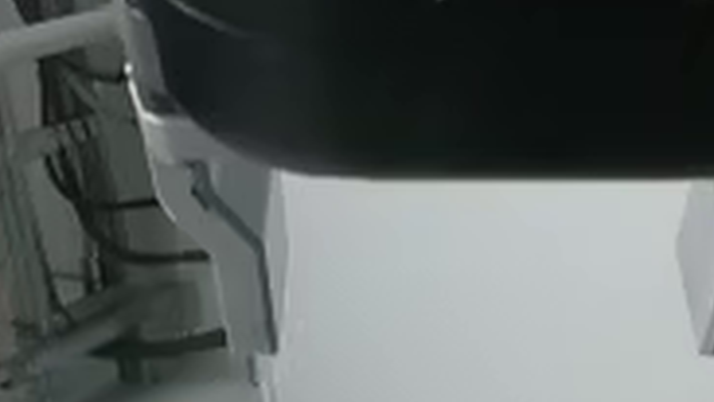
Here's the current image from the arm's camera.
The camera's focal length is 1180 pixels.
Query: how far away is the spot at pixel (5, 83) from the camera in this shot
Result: About 1.938 metres.
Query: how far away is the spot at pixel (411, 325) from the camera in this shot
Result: About 1.637 metres.
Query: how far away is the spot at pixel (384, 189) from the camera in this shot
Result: About 1.595 metres.
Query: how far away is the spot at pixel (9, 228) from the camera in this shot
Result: About 1.961 metres.
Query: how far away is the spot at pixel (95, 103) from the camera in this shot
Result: About 2.041 metres.
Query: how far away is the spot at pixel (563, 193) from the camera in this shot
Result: About 1.432 metres.
